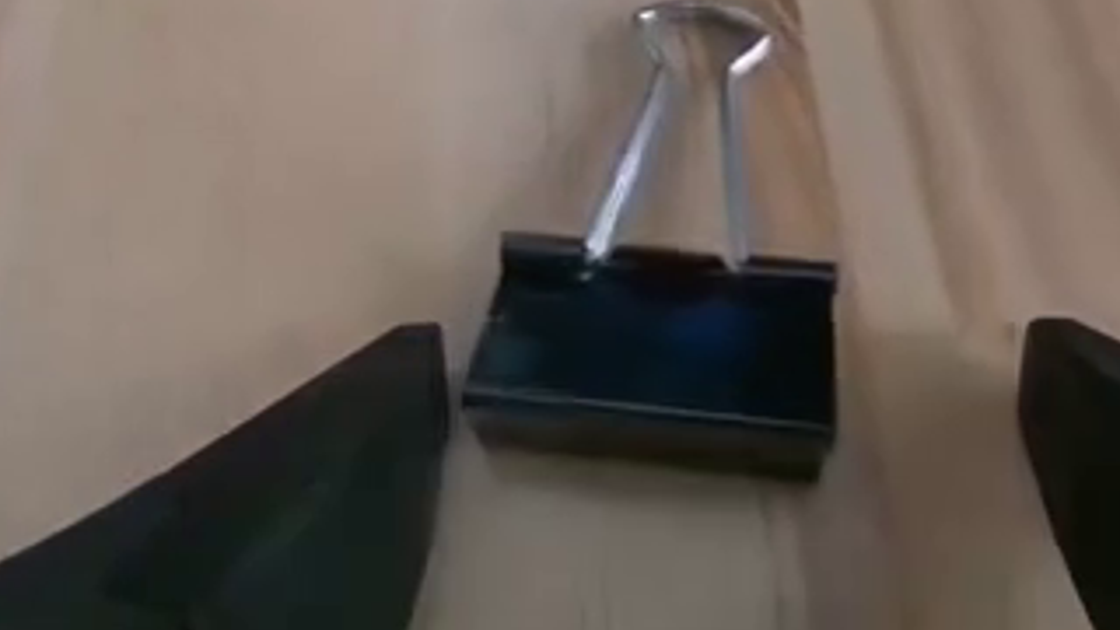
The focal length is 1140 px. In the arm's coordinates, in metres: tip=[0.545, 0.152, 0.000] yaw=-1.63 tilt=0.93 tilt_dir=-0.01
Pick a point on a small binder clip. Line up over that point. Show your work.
Small binder clip: at (656, 344)
Spot straight below the gripper: (756, 360)
Error right in the image ≈ -0.010 m
Error up in the image ≈ -0.003 m
Image right, in the arm's axes = (cos(yaw), sin(yaw)) = (cos(-1.63), sin(-1.63)) = (-0.059, -0.998)
Image up, in the arm's axes = (-sin(yaw), cos(yaw)) = (0.998, -0.059)
Move = error right · image right + error up · image up = -0.010 · (-0.059, -0.998) + (-0.003) · (0.998, -0.059) = (-0.002, 0.010) m
New position = tip + move = (0.545, 0.152) + (-0.002, 0.010) = (0.543, 0.162) m
Length of the move = √((-0.002)² + 0.010²) = 0.010 m
Lined up to begin with (within 0.02 m)? 0.010 < 0.02, so yes
